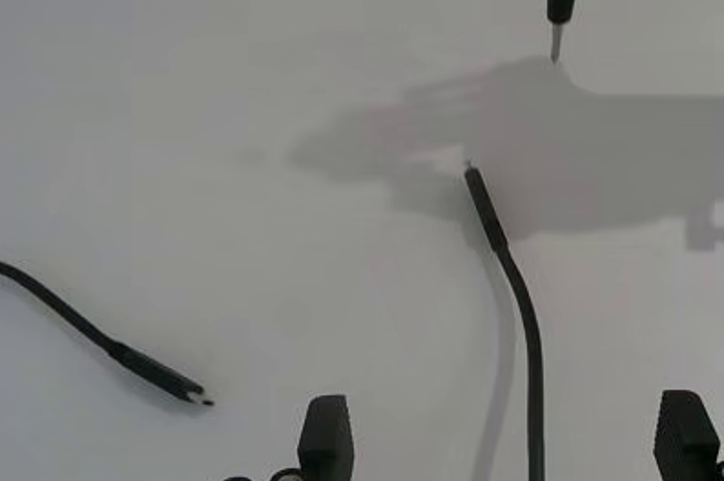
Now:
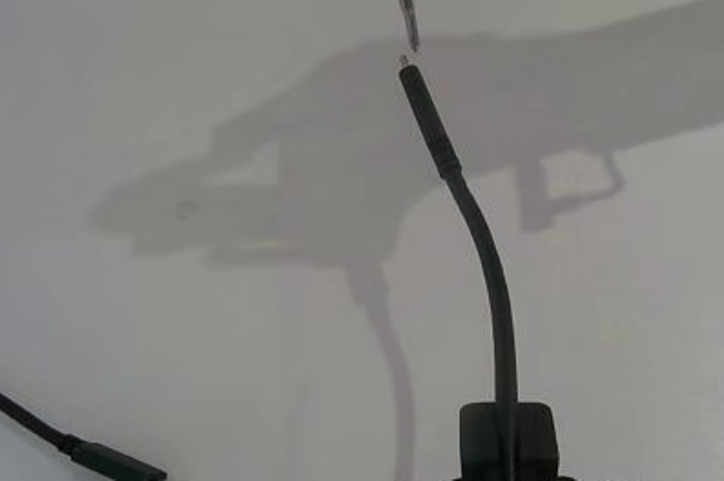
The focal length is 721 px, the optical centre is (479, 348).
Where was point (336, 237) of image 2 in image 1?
[382, 203]
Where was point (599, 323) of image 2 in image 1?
[614, 306]
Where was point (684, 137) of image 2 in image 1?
[709, 155]
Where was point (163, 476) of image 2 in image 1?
[200, 389]
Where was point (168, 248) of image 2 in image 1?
[228, 193]
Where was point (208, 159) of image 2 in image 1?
[272, 121]
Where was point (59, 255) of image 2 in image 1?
[126, 187]
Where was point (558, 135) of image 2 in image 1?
[595, 140]
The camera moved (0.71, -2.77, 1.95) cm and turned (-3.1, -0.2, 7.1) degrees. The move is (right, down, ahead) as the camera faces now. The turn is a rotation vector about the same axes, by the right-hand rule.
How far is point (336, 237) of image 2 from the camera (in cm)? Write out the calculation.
In image 1: (382, 203)
Lens distortion: small
Corrected for the turn = (382, 203) rotated by (3.1, 0.2, -7.1) degrees = (364, 175)
Disparity in y = 175 − 237 = -62 px
Pixels from centre = 175 − 348 = -173 px
Depth = (focal length × move down − pixels from centre × move ahead) ÷ disparity = (721 × (-2.77) − (-173) × 1.95) ÷ (-62) = (-1997.17 − (-337.35)) ÷ (-62) = -1659.82 ÷ (-62) = 26.8 cm
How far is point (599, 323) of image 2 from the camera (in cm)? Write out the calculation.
In image 1: (614, 306)
Lens distortion: small
Corrected for the turn = (614, 306) rotated by (3.1, 0.2, -7.1) degrees = (609, 250)
Disparity in y = 250 − 323 = -73 px
Pixels from centre = 250 − 348 = -98 px
Depth = (focal length × move down − pixels from centre × move ahead) ÷ disparity = (721 × (-2.77) − (-98) × 1.95) ÷ (-73) = (-1997.17 − (-191.1)) ÷ (-73) = -1806.07 ÷ (-73) = 24.7 cm
